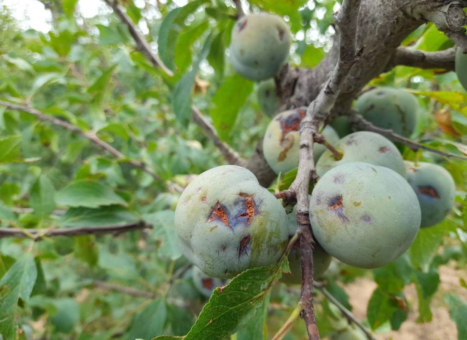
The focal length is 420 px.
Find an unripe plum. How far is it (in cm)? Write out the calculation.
Pixel: (230, 222)
Edge pixels: (182, 192), (281, 255)
Apparent size = √((281 - 182)² + (255 - 192)²) = 117 px
Real size ≈ 4.0 cm
Depth = focal length × real size / apparent size = 420 × 4.0 / 117 = 14.4 cm
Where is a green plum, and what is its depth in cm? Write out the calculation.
Pixel: (364, 213)
Edge pixels: (311, 194), (416, 234)
Apparent size = √((416 - 311)² + (234 - 194)²) = 112 px
Real size ≈ 3.8 cm
Depth = focal length × real size / apparent size = 420 × 3.8 / 112 = 14.2 cm
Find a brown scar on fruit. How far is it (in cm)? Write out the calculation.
Pixel: (248, 207)
Edge pixels: (247, 194), (249, 225)
Apparent size = √((249 - 247)² + (225 - 194)²) = 31 px
Real size ≈ 1.1 cm
Depth = focal length × real size / apparent size = 420 × 1.1 / 31 = 14.9 cm
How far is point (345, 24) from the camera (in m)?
0.131
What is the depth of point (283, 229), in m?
0.145
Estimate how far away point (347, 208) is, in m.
0.144
